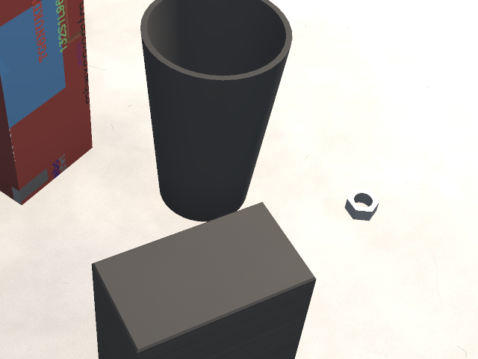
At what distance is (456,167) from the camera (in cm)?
51.2

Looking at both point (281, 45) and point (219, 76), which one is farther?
point (281, 45)

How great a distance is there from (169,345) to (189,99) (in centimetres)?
12.0

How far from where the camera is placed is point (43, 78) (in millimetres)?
421

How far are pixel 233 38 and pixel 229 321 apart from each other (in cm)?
16.7

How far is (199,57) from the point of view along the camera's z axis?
44.7 centimetres

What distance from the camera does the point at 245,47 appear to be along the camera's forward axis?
0.439 metres

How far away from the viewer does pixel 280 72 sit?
0.397 metres

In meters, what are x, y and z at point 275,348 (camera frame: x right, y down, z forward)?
(0.016, 0.075, 0.373)

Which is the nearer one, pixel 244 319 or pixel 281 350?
pixel 244 319

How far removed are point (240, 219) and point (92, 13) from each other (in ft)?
0.906

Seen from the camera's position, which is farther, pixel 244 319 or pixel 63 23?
pixel 63 23

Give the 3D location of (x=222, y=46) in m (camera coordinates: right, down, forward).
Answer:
(-0.009, -0.070, 0.444)

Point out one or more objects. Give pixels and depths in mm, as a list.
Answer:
- cup (210, 108): 390 mm

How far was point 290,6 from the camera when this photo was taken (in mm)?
606

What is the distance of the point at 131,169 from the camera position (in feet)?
1.600

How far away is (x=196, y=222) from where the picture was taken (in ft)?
1.529

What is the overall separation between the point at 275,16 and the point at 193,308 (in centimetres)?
15.9
